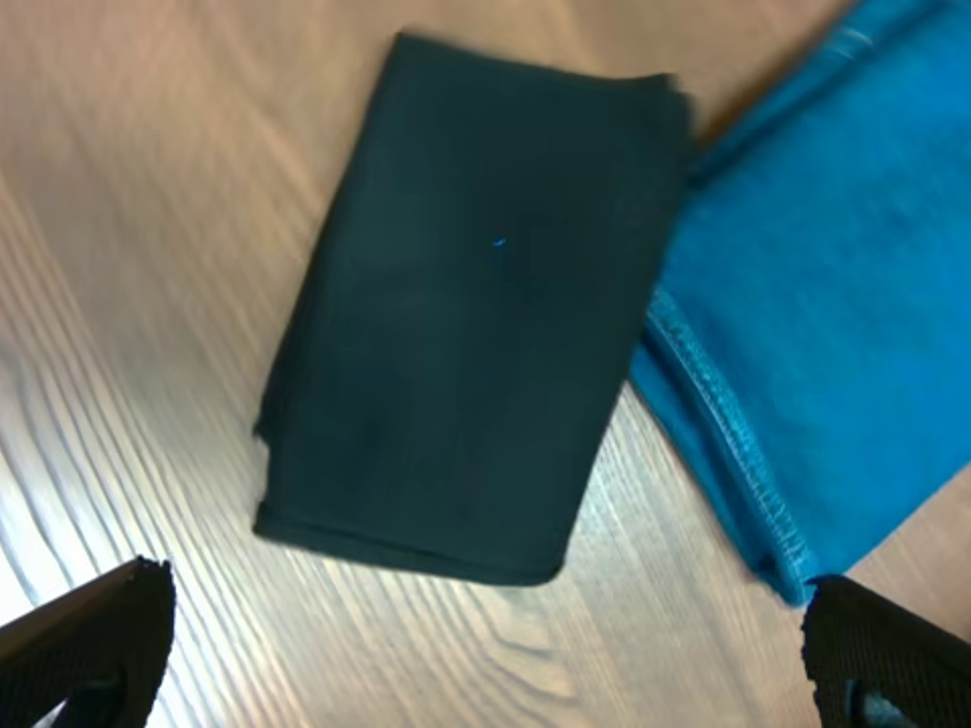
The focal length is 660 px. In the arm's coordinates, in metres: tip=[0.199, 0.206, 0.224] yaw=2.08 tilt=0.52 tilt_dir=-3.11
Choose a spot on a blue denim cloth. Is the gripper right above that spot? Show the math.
Blue denim cloth: pixel (895, 292)
Where the gripper would land: (369, 440)
Gap right in the image ≈ 0.254 m
Gap up in the image ≈ 0.072 m
Image right, in the arm's axes = (cos(yaw), sin(yaw)) = (cos(2.08), sin(2.08)) = (-0.487, 0.873)
Image up, in the arm's axes = (-sin(yaw), cos(yaw)) = (-0.873, -0.487)
Move = gap right * image right + gap up * image up = 0.254 * (-0.487, 0.873) + 0.072 * (-0.873, -0.487) = (-0.187, 0.187) m
Goal = tip + move = (0.199, 0.206) + (-0.187, 0.187) = (0.012, 0.393) m
Length of the move = sqrt((-0.187)^2 + 0.187^2) = 0.264 m
Lined up (within 0.02 m)? 0.264 >= 0.02, so no
